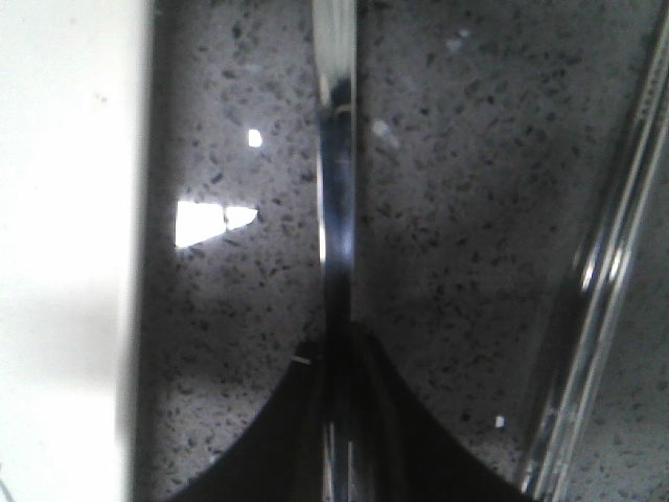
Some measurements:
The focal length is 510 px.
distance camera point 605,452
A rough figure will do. 0.13 meters
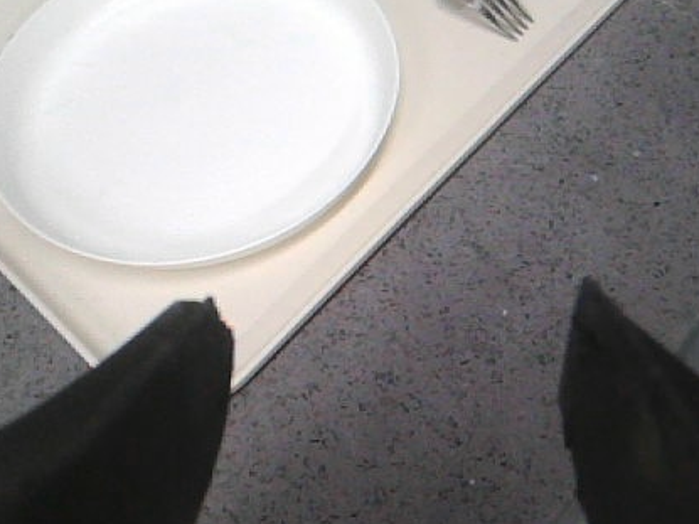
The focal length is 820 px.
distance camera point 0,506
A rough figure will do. 0.07 meters
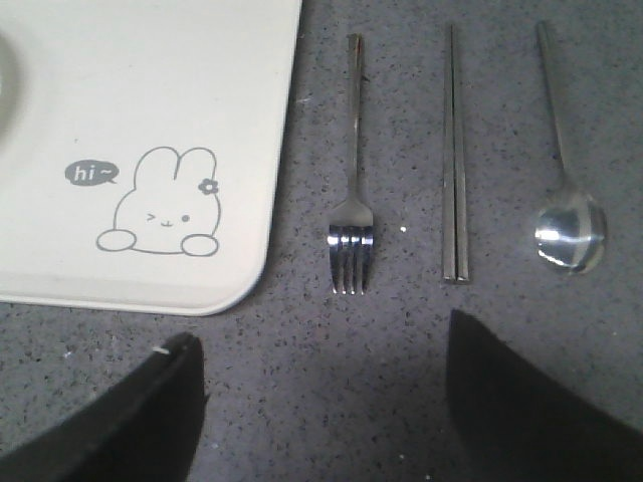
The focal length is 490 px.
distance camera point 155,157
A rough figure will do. 0.30 meters
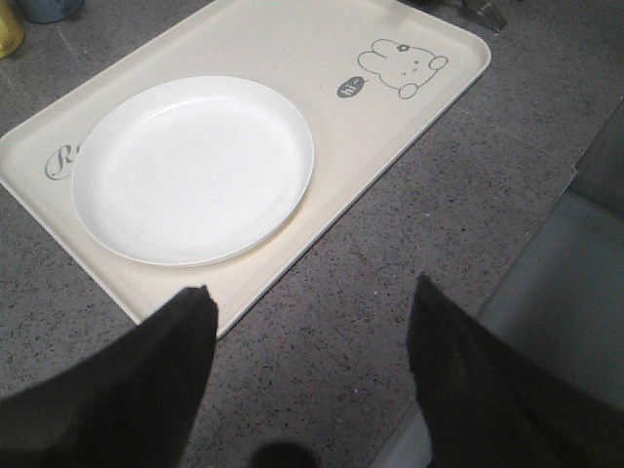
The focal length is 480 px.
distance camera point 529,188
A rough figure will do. 0.36 meters
